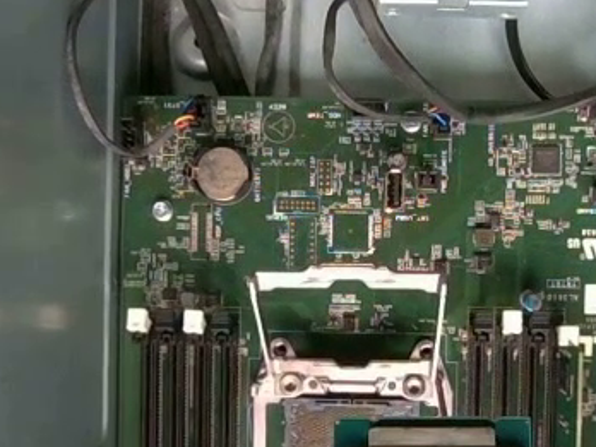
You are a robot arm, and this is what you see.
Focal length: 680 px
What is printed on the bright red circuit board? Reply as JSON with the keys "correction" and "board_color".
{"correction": "The circuit board is not red; it is green, with small white markings printed on it.", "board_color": "green"}
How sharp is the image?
Slightly soft, with small print hard to read.
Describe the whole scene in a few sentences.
The photo looks down into a metal computer case holding a circuit board covered in small components. A processor socket with a raised metal frame sits near the bottom, with memory slots on both sides. Dark cables run across the top, and part of a chip is visible at the bottom edge.
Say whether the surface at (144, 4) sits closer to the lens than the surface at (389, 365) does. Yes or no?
no
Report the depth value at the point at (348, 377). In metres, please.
0.251
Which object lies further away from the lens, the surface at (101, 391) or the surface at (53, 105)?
surface at (101, 391)
